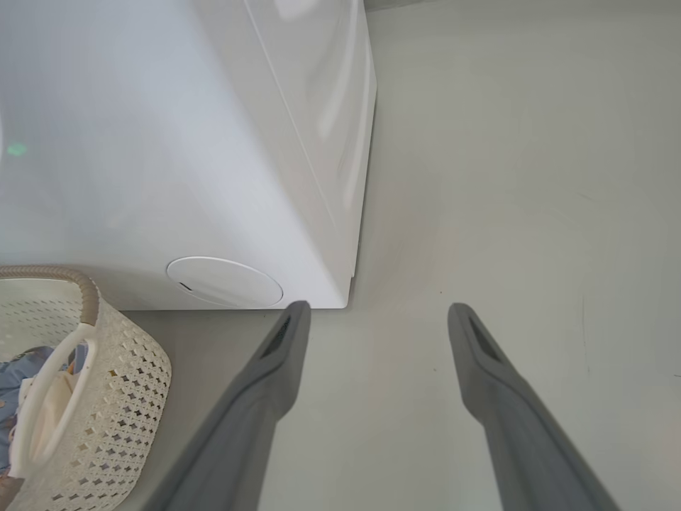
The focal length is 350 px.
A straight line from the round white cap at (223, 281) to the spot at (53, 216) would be 13.5 centimetres long.
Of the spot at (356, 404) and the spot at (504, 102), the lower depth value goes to the spot at (356, 404).
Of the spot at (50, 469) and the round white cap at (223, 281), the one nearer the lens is the spot at (50, 469).
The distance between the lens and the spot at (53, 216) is 26.8 centimetres.
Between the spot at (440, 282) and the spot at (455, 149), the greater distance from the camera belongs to the spot at (455, 149).
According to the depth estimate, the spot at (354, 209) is 39.7 centimetres from the camera.
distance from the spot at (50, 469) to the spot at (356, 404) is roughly 23.4 centimetres
